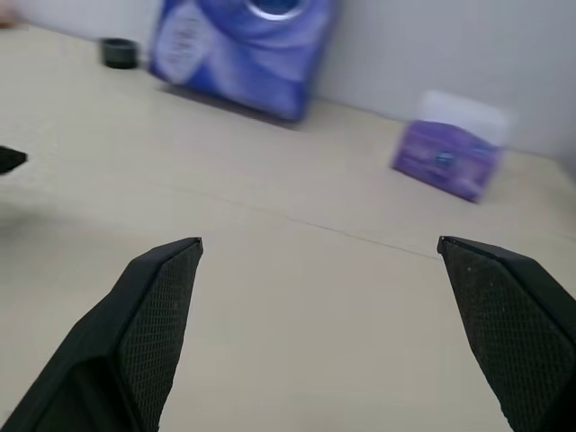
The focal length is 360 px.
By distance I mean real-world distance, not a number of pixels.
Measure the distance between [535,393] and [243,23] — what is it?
0.527 meters

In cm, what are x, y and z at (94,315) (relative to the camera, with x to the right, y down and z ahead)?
(-3.4, 1.8, 6.4)

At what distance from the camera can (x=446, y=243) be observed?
0.333ft

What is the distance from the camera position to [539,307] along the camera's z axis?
6.4 centimetres

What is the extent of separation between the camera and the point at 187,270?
93 millimetres

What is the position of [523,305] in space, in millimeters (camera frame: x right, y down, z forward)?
(46, 17, 68)

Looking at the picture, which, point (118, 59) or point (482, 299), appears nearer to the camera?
point (482, 299)

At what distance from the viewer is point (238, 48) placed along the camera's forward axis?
0.496 metres

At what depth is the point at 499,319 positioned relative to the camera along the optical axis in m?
0.075

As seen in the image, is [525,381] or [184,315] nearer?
[525,381]

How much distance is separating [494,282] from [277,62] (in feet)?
1.570

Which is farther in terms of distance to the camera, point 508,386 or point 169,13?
point 169,13

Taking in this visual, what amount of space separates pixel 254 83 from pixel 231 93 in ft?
0.119

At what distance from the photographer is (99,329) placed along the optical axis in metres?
0.061

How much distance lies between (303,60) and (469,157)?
0.833 feet

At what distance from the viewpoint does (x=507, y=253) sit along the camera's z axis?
80mm

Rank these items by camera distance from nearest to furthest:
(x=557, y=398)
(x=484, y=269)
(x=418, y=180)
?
(x=557, y=398) → (x=484, y=269) → (x=418, y=180)

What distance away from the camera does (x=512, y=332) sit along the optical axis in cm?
7.1

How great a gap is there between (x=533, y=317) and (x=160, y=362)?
0.073 m

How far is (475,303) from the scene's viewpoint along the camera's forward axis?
0.085 meters

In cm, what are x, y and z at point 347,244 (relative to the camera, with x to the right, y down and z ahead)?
(6.1, 2.7, 33.6)

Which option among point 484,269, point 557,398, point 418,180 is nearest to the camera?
point 557,398

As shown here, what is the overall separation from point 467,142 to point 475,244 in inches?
16.10
